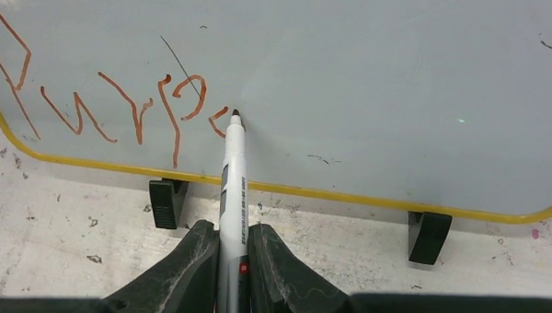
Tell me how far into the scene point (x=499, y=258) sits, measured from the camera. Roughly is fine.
Approximately 8 in.
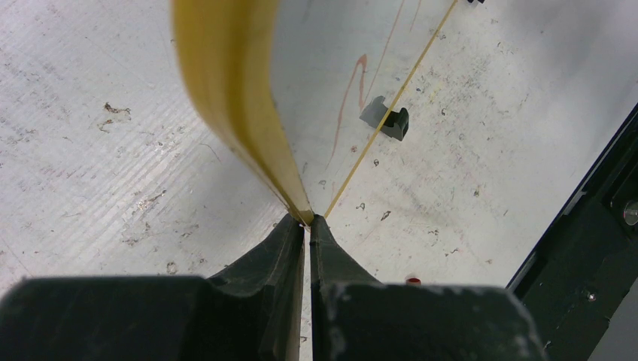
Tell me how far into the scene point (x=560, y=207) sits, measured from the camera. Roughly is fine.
Approximately 13 in.
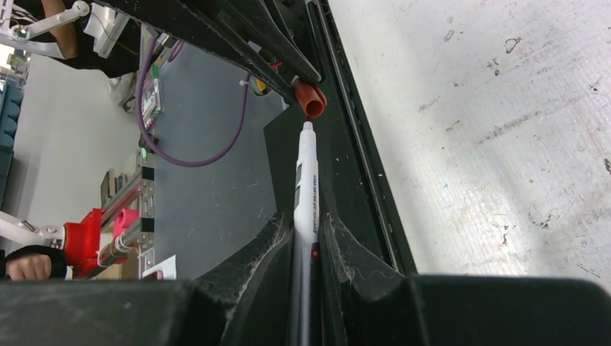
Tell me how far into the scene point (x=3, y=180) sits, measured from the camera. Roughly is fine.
Approximately 77 in.
